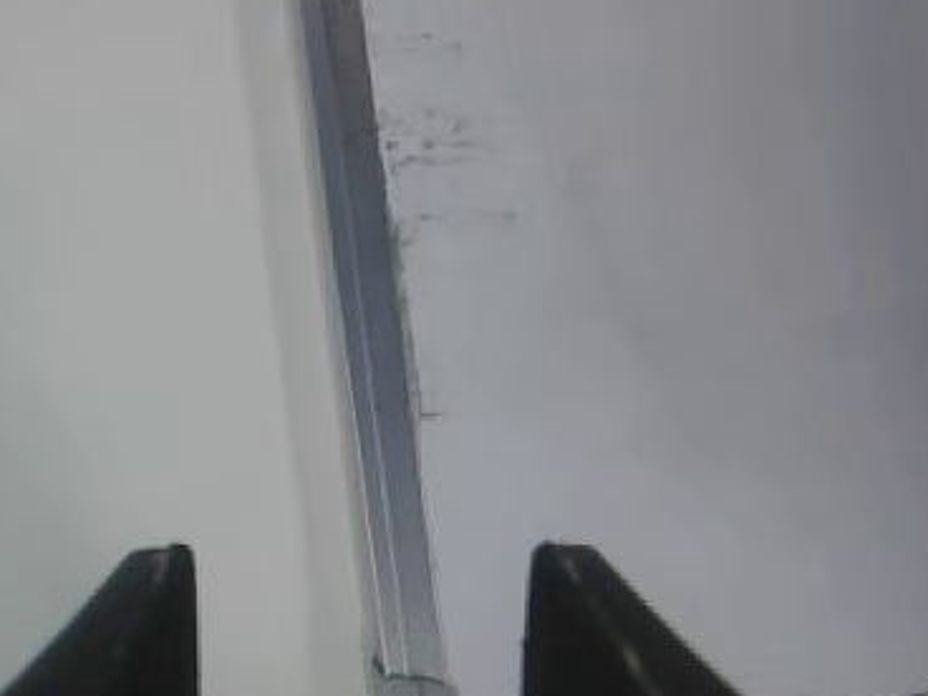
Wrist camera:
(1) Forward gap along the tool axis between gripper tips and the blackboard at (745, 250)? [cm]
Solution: 22.2 cm.
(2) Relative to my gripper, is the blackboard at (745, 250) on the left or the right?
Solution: Right.
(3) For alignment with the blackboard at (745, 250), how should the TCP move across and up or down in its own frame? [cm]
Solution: Right by 10.6 cm / down by 3.4 cm.
